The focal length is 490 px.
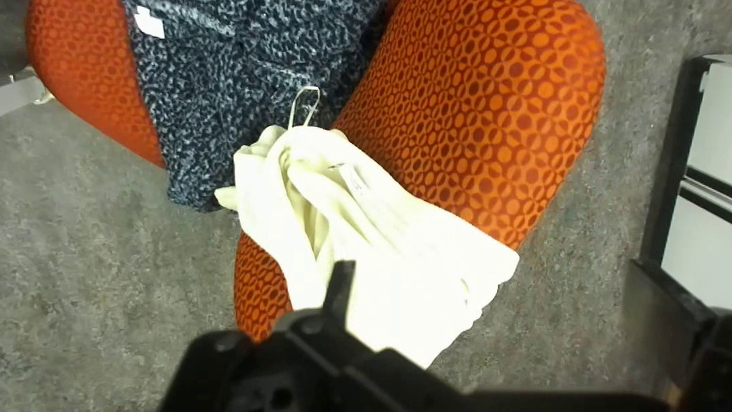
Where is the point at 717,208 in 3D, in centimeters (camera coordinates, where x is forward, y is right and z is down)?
(123.9, 91.7, 0.7)

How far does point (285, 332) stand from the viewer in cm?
11.5

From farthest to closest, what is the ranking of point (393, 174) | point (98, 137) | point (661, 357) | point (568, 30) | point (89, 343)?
point (89, 343) → point (98, 137) → point (393, 174) → point (568, 30) → point (661, 357)

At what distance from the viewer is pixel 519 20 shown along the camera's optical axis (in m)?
0.407

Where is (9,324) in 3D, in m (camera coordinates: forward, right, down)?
(1.508, -1.047, 0.350)

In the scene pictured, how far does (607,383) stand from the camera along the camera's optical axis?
1800mm

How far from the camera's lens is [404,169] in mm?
496

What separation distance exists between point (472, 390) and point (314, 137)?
149.0cm

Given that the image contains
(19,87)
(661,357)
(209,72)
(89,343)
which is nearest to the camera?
(661,357)

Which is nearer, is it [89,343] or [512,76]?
[512,76]

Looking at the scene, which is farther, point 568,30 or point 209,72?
point 209,72

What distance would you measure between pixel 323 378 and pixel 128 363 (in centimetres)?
174.4

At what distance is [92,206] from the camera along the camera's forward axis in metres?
1.390

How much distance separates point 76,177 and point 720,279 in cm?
170.9

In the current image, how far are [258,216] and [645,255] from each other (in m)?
1.434

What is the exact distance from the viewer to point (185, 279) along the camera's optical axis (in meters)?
1.507

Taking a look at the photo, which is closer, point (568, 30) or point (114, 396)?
point (568, 30)

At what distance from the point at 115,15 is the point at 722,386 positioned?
0.845 m

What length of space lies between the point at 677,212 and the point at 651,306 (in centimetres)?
150.0

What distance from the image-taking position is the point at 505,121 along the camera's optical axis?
39.9cm

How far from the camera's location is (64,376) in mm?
1601

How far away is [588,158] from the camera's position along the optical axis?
1453mm

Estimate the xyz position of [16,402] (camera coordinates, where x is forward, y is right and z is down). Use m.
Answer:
(1.622, -1.108, 0.628)
